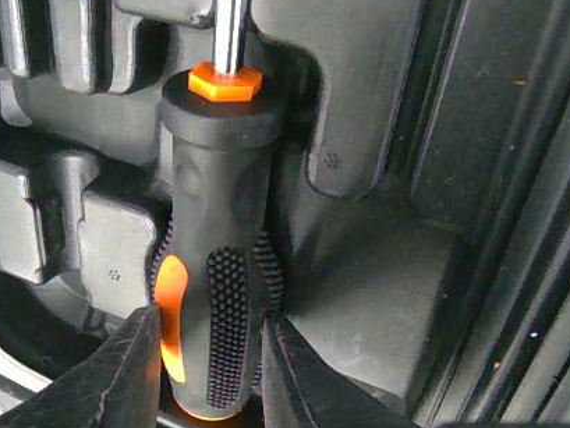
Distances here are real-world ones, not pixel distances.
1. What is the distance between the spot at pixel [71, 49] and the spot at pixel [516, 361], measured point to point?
approximately 10 cm
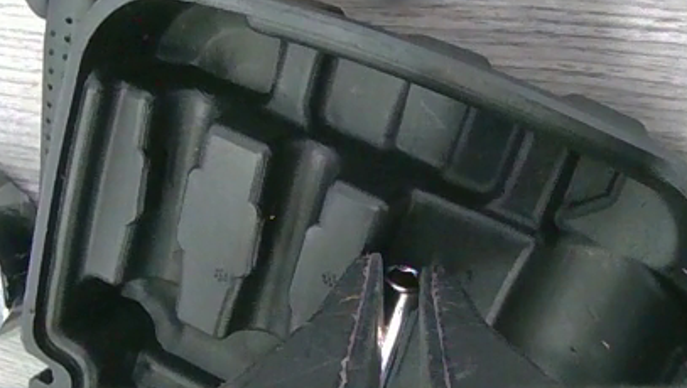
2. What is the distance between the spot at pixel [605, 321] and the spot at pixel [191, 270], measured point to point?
approximately 8 cm
